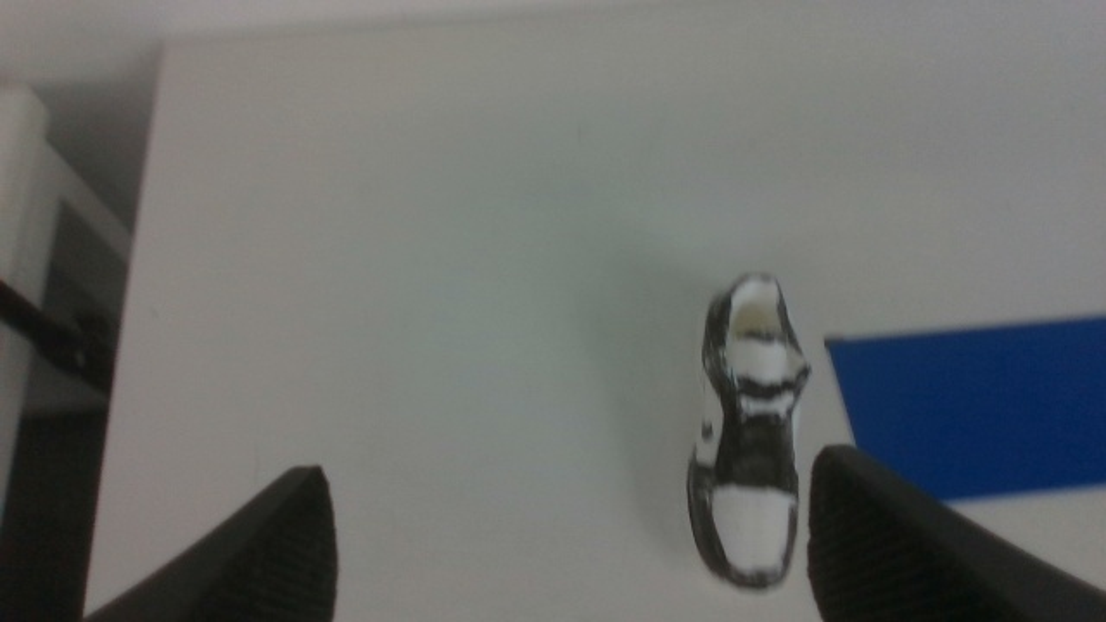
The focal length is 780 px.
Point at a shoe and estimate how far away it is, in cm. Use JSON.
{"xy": [750, 431], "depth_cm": 36.5}
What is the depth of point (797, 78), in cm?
57.2
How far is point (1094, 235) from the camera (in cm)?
50.4
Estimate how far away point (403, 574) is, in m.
0.401
